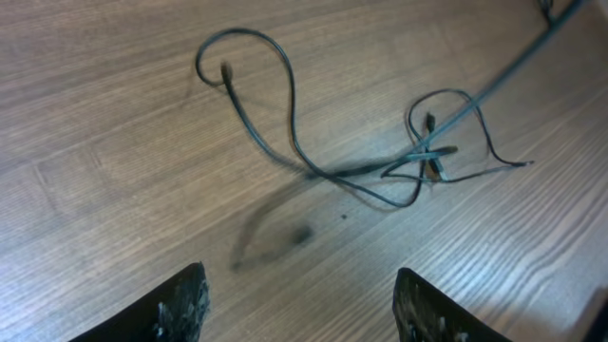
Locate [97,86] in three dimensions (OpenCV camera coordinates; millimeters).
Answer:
(-171, -70, 252)

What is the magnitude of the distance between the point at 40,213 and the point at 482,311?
422 millimetres

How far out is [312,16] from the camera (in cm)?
35.1

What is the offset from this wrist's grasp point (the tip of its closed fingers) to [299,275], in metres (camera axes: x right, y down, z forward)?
(-0.003, 0.058, 0.179)

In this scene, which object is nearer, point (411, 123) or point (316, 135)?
point (316, 135)

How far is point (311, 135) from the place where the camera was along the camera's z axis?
0.313 metres

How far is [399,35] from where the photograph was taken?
39.5 cm

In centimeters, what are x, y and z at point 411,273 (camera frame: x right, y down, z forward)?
(3.0, 2.9, 8.7)

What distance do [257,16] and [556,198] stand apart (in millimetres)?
464

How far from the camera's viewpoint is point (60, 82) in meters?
0.243

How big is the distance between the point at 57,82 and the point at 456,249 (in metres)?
0.413

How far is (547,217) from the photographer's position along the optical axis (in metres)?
0.414

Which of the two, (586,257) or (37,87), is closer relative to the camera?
(37,87)

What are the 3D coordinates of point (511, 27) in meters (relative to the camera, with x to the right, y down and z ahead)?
(0.337, -0.236, 0.496)

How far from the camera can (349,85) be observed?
0.346m

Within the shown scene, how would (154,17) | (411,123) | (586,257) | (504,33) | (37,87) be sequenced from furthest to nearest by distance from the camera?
(504,33) > (586,257) > (411,123) > (154,17) > (37,87)

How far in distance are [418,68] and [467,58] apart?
10.0 centimetres

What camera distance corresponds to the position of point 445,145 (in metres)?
0.377

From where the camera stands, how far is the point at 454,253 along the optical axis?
342 mm

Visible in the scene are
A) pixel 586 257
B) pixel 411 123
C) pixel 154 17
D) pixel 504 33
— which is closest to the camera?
pixel 154 17

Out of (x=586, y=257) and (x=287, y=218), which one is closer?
(x=287, y=218)

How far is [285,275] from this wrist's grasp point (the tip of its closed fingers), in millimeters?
184

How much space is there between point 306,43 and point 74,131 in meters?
0.235

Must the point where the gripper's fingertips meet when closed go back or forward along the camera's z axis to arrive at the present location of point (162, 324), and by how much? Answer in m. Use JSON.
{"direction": "back", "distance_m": 0.028}

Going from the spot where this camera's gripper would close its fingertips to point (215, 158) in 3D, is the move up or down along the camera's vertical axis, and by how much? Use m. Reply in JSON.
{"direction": "up", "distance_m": 0.046}

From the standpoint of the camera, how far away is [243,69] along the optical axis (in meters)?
0.303

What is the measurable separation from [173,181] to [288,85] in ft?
0.486
